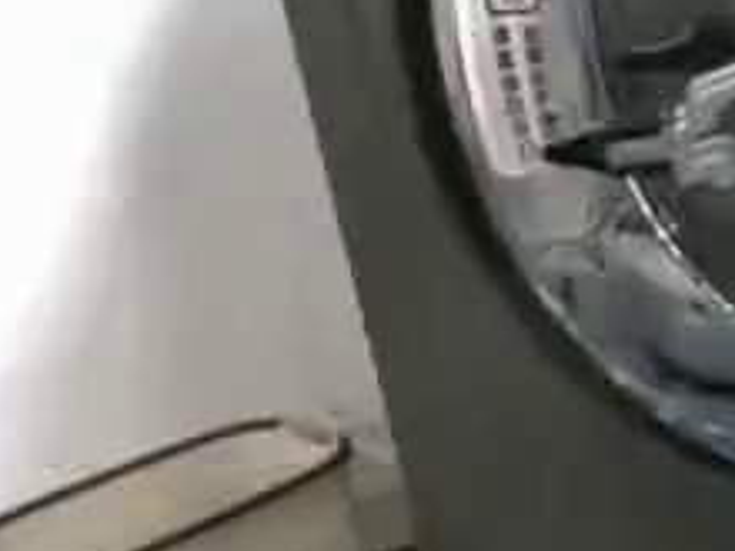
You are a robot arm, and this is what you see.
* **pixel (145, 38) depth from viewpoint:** 1.45 meters
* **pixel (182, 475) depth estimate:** 1.42 meters
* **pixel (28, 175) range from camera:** 1.49 meters
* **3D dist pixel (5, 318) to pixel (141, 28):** 0.41 meters
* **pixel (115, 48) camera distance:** 1.46 meters
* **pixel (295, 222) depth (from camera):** 1.50 meters
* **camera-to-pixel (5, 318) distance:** 1.53 meters
